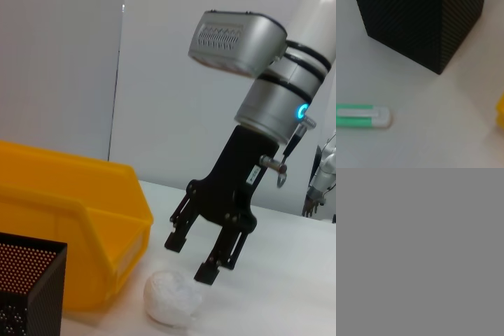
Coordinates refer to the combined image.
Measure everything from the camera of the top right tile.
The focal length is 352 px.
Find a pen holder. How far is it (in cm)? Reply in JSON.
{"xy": [424, 9], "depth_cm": 21.6}
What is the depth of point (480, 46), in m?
0.295
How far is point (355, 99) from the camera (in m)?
0.273
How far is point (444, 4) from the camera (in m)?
0.205
